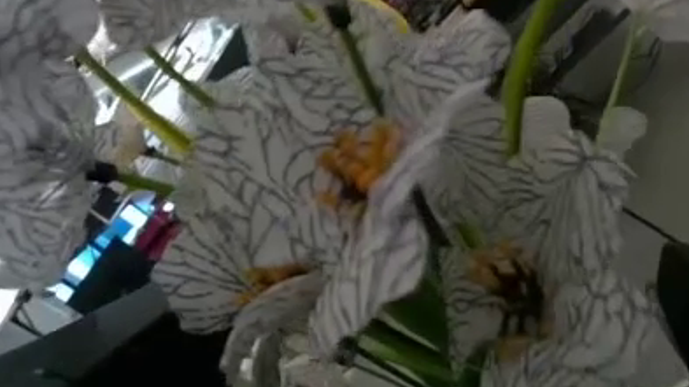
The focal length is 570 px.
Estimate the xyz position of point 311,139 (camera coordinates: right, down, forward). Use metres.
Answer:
(-0.005, -0.008, 0.089)

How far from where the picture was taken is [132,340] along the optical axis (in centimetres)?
7.3

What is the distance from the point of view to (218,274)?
0.09m

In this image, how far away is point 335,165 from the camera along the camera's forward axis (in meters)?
0.09

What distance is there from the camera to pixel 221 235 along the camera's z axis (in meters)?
0.09

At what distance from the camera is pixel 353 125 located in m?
0.09

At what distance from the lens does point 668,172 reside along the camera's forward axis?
6.103 feet

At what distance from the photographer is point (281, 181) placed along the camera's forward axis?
9.0cm

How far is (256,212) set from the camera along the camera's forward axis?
9.1 cm

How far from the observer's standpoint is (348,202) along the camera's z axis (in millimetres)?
88
